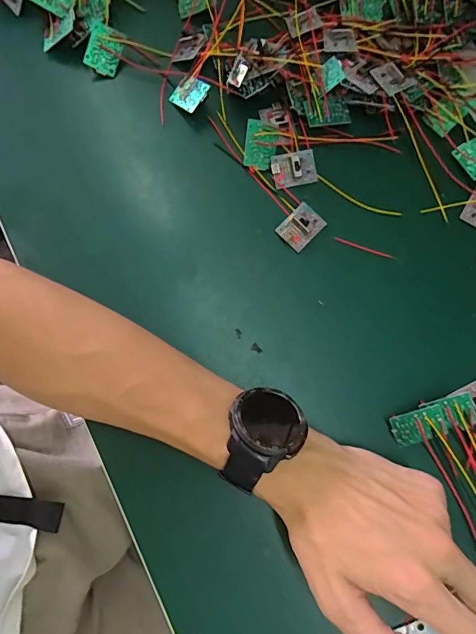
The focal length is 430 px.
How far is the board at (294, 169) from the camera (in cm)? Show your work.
Edges: (271, 173), (315, 165)
True span ≈ 3.6 cm
Span in the image = √((315 − 271)² + (173 − 165)²) = 45 px
Depth = focal length × true span ÷ span in the image = 430 × 3.6 ÷ 45 = 34.4 cm
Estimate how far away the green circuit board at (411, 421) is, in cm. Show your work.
Edges: (391, 434), (446, 414)
True span ≈ 4.1 cm
Span in the image = √((446 − 391)² + (434 − 414)²) = 59 px
Depth = focal length × true span ÷ span in the image = 430 × 4.1 ÷ 59 = 29.9 cm
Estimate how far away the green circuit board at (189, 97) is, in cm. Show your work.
Edges: (199, 79), (179, 108)
True span ≈ 2.9 cm
Span in the image = √((199 − 179)² + (108 − 79)²) = 35 px
Depth = focal length × true span ÷ span in the image = 430 × 2.9 ÷ 35 = 35.6 cm
